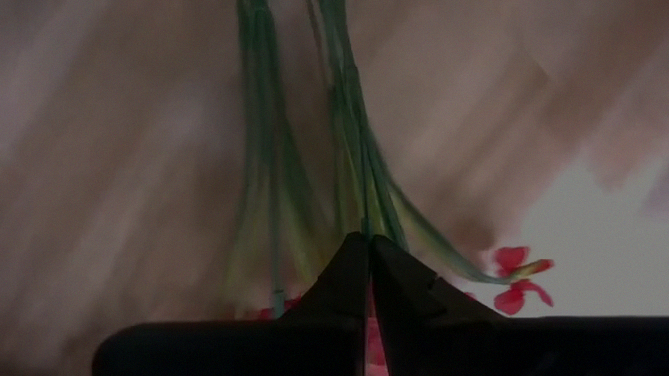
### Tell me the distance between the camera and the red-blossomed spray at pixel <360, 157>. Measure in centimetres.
14.5

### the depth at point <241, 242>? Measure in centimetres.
14.6

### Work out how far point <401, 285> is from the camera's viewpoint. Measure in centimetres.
7.1

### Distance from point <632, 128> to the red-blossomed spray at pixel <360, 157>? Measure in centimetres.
15.6

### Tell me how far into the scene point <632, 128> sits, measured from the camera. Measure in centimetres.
18.2

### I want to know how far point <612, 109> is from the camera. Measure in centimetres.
17.6

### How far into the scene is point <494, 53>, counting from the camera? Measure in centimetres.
15.3

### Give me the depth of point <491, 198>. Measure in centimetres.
17.1

